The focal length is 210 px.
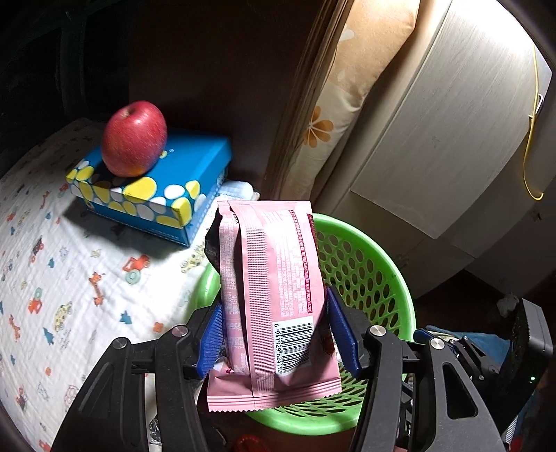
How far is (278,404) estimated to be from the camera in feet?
0.29

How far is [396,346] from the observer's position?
2.47 inches

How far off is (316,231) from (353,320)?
22.0 centimetres

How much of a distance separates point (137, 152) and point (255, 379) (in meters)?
0.23

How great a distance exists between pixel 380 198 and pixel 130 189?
0.59m

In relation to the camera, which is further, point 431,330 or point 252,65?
point 431,330

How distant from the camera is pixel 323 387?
97 mm

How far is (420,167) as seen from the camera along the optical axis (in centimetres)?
43.9

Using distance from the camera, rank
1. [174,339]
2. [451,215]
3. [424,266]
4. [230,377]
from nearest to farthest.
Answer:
[174,339], [230,377], [451,215], [424,266]

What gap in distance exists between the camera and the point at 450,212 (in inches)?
19.16

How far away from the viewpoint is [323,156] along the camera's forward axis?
60.9cm

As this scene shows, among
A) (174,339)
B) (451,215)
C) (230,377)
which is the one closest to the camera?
(174,339)

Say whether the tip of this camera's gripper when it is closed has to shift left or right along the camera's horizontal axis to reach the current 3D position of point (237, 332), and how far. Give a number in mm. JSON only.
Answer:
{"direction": "left", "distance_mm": 19}

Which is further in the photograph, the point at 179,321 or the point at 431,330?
the point at 431,330

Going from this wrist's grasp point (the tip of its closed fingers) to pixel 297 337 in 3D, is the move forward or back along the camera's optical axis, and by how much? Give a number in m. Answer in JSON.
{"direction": "back", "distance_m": 0.032}

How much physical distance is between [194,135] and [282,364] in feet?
1.01

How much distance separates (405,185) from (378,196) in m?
0.09

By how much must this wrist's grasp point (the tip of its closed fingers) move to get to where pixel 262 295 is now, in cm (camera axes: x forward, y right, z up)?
(-3.2, -0.7, 0.7)

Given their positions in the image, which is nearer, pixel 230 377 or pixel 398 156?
pixel 230 377

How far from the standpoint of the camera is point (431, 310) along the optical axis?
3.018 ft

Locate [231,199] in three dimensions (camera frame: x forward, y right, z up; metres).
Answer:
(0.325, -0.072, 0.058)

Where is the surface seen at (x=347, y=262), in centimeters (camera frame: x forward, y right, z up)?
(32.3, 10.9, -4.0)

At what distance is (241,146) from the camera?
0.30m

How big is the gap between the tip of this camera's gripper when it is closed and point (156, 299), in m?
0.17

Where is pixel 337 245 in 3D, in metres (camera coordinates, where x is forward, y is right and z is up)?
(0.311, 0.090, -0.013)

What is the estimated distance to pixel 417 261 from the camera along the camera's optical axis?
28.41 inches

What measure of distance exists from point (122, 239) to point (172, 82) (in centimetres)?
24.8
